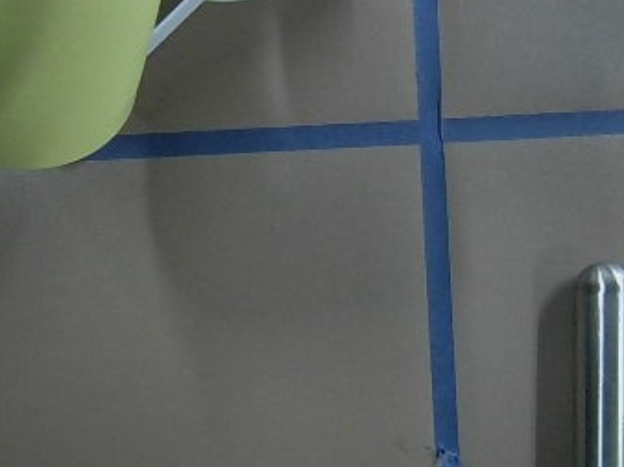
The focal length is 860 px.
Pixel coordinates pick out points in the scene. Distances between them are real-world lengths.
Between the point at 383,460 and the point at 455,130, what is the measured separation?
13.7cm

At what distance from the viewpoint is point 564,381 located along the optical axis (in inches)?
13.73

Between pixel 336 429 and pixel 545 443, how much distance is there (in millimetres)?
86

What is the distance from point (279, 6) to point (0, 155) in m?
0.145

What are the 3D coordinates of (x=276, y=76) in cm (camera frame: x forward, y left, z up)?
(34.9, 1.4, 6.3)

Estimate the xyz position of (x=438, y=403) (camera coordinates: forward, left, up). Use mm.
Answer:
(347, -52, -69)

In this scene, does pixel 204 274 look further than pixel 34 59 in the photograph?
Yes

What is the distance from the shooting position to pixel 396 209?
348mm

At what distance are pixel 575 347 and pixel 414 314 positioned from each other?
2.61 inches

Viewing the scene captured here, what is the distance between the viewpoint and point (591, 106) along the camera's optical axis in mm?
351

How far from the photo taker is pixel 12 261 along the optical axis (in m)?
0.344

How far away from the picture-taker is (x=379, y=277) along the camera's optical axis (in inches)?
13.69

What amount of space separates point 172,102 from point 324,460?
0.157m

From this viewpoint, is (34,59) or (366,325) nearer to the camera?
(34,59)

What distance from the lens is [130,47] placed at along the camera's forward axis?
228 mm

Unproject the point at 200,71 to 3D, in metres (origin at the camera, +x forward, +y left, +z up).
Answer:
(0.348, 0.045, 0.065)

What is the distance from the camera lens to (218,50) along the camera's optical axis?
34.8 cm

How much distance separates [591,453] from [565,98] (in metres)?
0.143

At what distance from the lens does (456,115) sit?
35.0 cm

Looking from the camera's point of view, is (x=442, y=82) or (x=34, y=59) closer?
(x=34, y=59)

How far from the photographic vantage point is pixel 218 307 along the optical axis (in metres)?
0.346
